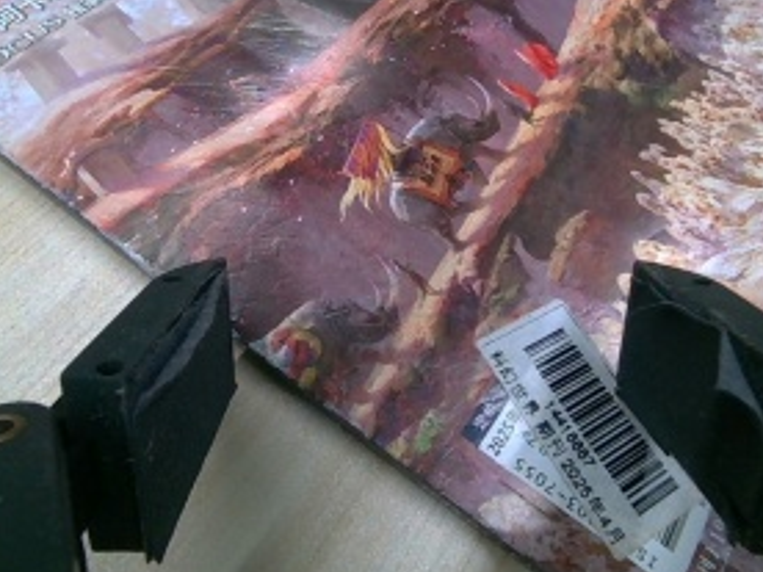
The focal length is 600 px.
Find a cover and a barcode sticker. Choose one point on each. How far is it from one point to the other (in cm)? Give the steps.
Cover: at (424, 125), depth ~ 12.5 cm
Barcode sticker: at (634, 487), depth ~ 9.7 cm
Offset in the image plane ~ 7.3 cm
Depth offset = 12.5 - 9.7 = 2.8 cm
Straight-line distance = sqrt(offset in the image plane**2 + depth offset**2) = sqrt(7.3**2 + 2.8**2) = 7.8 cm
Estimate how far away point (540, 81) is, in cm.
13.3
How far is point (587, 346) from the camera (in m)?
0.11
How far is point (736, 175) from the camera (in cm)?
12.8
